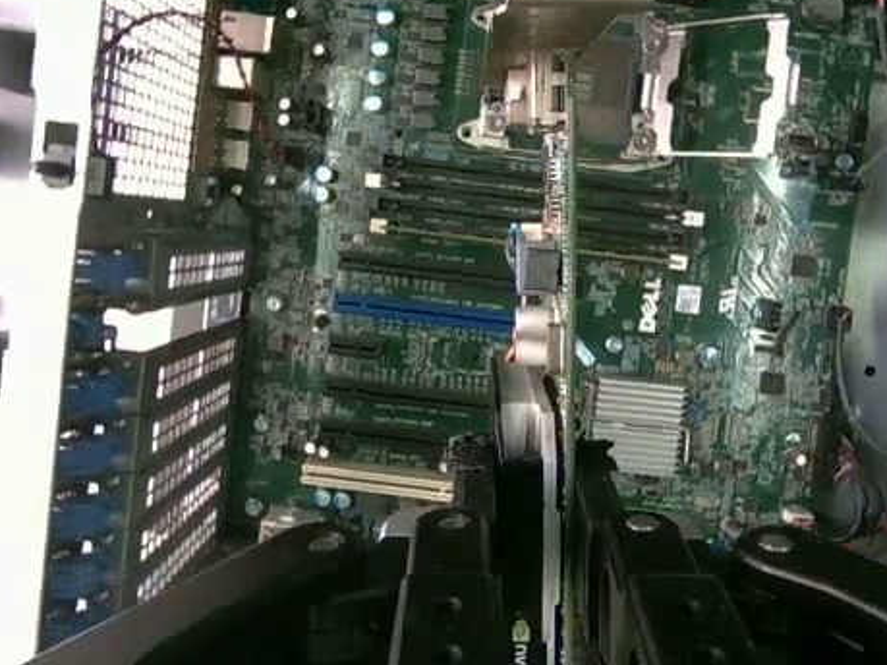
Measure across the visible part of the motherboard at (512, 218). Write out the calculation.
True size ≈ 29.8 cm
Opposite edges: (222, 196), (848, 245)
Size in pixels = sqrt((848 - 222)^2 + (245 - 196)^2) = 628 px
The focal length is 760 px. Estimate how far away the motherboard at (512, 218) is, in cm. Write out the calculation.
Depth = focal length * true size / size in pixels = 760 * 29.8 / 628 = 36.1 cm
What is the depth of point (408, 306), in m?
0.36
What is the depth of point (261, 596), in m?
0.09
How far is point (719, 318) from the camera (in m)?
0.36
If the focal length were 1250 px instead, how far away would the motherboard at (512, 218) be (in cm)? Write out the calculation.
Depth = focal length * true size / size in pixels = 1250 * 29.8 / 628 = 59.3 cm
